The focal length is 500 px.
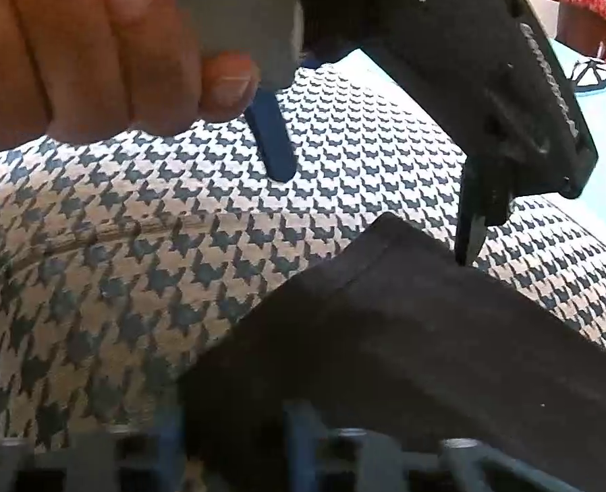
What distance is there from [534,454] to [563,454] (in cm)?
2.0

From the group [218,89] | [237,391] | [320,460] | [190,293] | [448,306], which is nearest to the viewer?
[320,460]

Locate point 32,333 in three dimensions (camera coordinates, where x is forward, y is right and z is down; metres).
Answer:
(0.169, -0.102, 0.033)

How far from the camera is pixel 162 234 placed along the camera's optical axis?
237 mm

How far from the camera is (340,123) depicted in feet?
1.584

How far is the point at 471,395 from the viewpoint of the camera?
205mm

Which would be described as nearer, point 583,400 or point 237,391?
point 237,391

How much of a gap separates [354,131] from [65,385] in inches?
14.89

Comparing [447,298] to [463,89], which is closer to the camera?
[463,89]

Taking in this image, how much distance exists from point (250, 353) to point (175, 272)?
5.5cm

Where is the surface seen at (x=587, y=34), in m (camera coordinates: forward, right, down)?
(1.498, 1.051, -0.776)

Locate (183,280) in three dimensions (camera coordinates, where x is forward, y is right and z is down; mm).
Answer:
(214, -52, 15)

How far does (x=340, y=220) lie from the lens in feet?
1.037

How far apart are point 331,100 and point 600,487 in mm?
457

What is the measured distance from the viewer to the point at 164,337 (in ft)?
0.600

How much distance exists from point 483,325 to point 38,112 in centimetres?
21.6

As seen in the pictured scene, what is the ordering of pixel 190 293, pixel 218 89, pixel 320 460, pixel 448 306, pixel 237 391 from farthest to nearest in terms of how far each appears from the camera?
pixel 448 306 > pixel 190 293 > pixel 237 391 > pixel 218 89 > pixel 320 460

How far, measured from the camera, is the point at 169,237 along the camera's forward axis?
0.237 metres

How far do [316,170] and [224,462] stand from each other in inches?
10.39

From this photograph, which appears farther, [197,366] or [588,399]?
[588,399]

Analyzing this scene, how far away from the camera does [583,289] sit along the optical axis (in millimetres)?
348

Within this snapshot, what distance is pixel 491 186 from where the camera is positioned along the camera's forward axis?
132mm

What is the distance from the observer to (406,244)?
0.276 m
